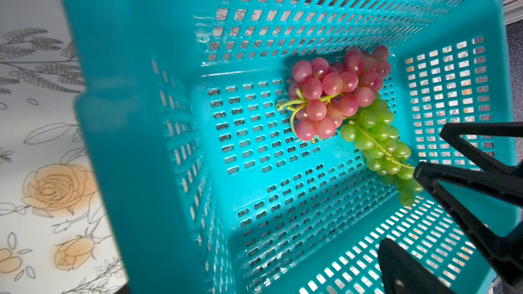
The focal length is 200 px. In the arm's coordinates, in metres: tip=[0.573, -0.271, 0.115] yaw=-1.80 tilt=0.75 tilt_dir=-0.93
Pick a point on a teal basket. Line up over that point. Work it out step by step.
Teal basket: at (252, 219)
Where the gripper would land: (229, 207)
Gap right in the image ≈ 0.021 m
Gap up in the image ≈ -0.012 m
Image right, in the arm's axes = (cos(yaw), sin(yaw)) = (cos(-1.80), sin(-1.80)) = (-0.227, -0.974)
Image up, in the arm's axes = (-sin(yaw), cos(yaw)) = (0.974, -0.227)
Move = gap right · image right + gap up · image up = 0.021 · (-0.227, -0.974) + (-0.012) · (0.974, -0.227) = (-0.016, -0.018) m
New position = tip + move = (0.573, -0.271) + (-0.016, -0.018) = (0.557, -0.289) m
Length of the move = √((-0.016)² + (-0.018)²) = 0.024 m
Lined up already (within 0.02 m)? 0.024 ≥ 0.02, so no
